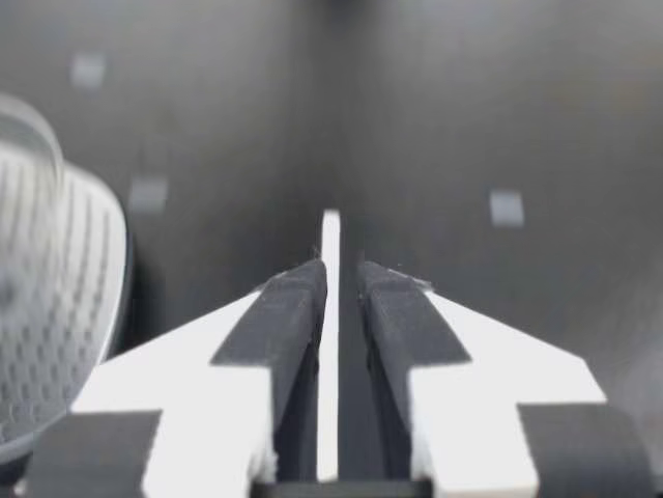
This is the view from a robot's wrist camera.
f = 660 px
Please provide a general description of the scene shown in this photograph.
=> Two black and white gripper fingers extend from the bottom of the view over a dark surface, with a narrow white strip visible between them. A pale grey object with a rounded edge and a pattern of small marks is partly visible at the left. A few small, light, blurry squares appear on the dark surface.
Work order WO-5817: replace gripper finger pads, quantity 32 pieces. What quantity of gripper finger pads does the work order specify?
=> The work order specifies 32 pieces.
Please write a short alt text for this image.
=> A black and white two-fingered gripper is positioned above a dark surface, beside a partly visible grey object with a dotted pattern.
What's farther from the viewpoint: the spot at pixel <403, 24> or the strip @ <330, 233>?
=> spot at pixel <403, 24>
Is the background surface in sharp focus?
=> No, the background surface appears blurry.
